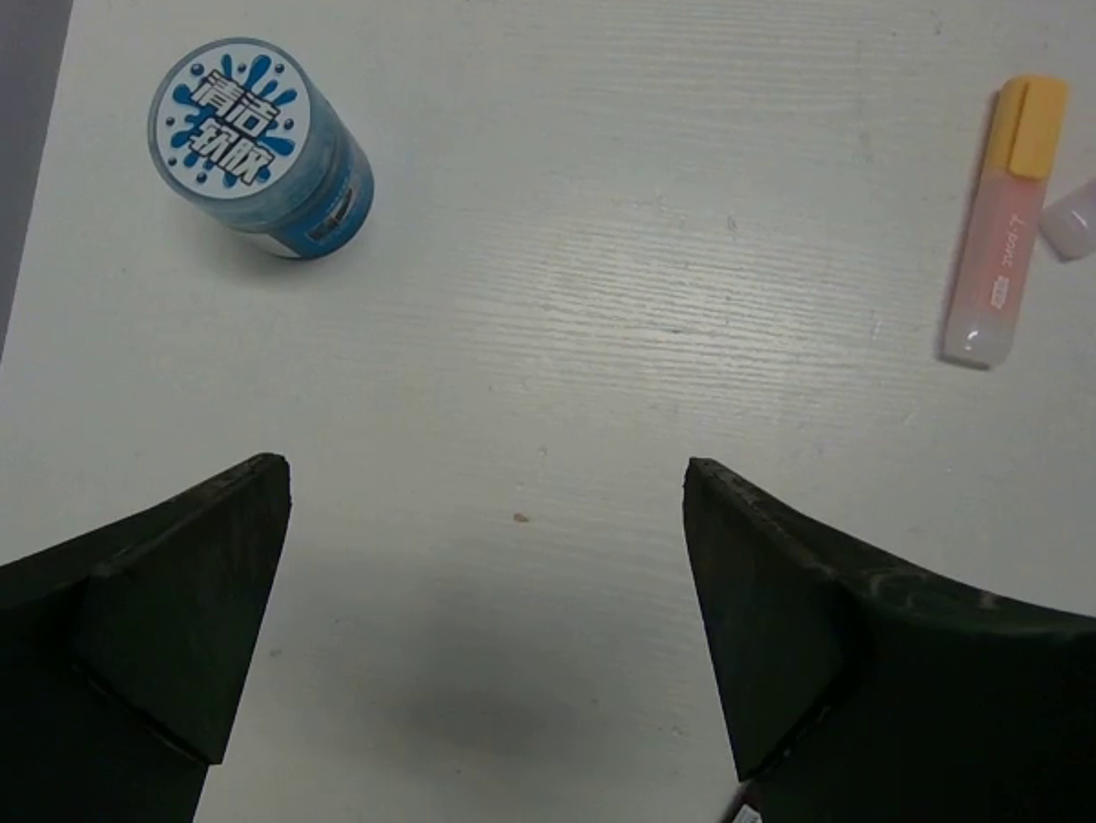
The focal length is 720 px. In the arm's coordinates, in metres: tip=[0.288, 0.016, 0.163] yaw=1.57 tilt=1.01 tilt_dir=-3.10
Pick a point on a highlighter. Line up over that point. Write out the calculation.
Highlighter: pixel (1029, 106)
Spot straight below the gripper: (521, 478)
Offset right in the image ≈ 0.201 m
Offset up in the image ≈ 0.146 m
Image right, in the arm's axes = (cos(yaw), sin(yaw)) = (cos(1.57), sin(1.57)) = (0.001, 1.000)
Image up, in the arm's axes = (-sin(yaw), cos(yaw)) = (-1.000, 0.001)
Move = offset right · image right + offset up · image up = 0.201 · (0.001, 1.000) + 0.146 · (-1.000, 0.001) = (-0.146, 0.201) m
Goal = tip + move = (0.288, 0.016) + (-0.146, 0.201) = (0.142, 0.217) m
Length of the move = √((-0.146)² + 0.201²) = 0.248 m
Lined up already (within 0.02 m)? 0.248 ≥ 0.02, so no
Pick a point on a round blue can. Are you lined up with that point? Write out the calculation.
Round blue can: pixel (248, 139)
Spot straight below the gripper: (521, 478)
Offset right in the image ≈ -0.094 m
Offset up in the image ≈ 0.118 m
Image right, in the arm's axes = (cos(yaw), sin(yaw)) = (cos(1.57), sin(1.57)) = (0.001, 1.000)
Image up, in the arm's axes = (-sin(yaw), cos(yaw)) = (-1.000, 0.001)
Move = offset right · image right + offset up · image up = -0.094 · (0.001, 1.000) + 0.118 · (-1.000, 0.001) = (-0.118, -0.094) m
Goal = tip + move = (0.288, 0.016) + (-0.118, -0.094) = (0.170, -0.078) m
Length of the move = √((-0.118)² + (-0.094)²) = 0.151 m
Lined up (within 0.02 m)? 0.151 ≥ 0.02, so no
